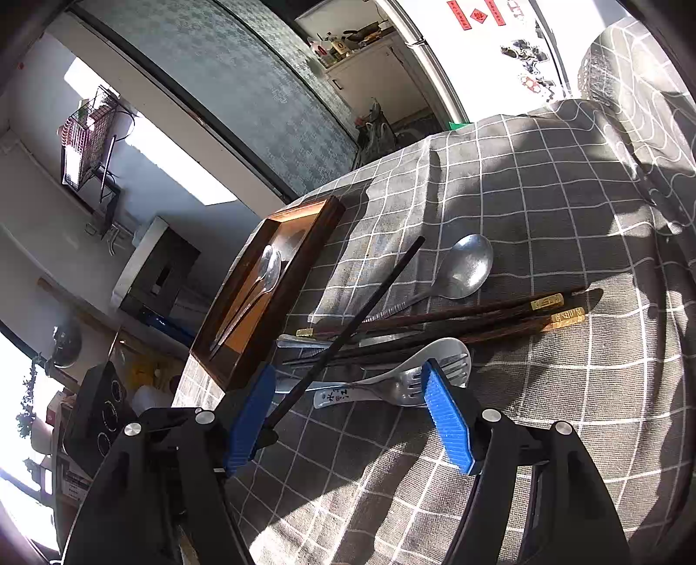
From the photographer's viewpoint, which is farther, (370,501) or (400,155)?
(400,155)

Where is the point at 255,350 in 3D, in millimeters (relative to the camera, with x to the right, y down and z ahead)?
(-99, 62, 272)

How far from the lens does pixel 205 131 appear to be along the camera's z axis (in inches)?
25.41

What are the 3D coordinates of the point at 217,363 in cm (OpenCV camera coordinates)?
(-17.2, 9.5, 31.8)

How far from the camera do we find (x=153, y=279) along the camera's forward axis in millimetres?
804

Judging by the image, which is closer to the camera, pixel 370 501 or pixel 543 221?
pixel 370 501

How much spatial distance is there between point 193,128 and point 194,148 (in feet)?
0.277

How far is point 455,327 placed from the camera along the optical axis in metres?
0.166

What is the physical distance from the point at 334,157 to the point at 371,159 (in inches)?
13.07

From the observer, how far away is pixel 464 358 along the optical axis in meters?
0.132

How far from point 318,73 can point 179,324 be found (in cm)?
186.5

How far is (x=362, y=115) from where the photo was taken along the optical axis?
67.75 inches

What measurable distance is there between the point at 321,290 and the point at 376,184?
0.518 ft

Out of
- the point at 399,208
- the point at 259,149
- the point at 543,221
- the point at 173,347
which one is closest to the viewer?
the point at 543,221

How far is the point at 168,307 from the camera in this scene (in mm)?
846

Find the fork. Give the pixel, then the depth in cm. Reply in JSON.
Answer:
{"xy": [413, 384], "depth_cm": 15.4}

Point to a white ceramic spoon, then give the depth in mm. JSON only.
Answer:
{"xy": [443, 352], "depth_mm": 150}

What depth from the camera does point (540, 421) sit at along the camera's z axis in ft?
0.343

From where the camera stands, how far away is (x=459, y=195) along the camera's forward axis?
0.231m
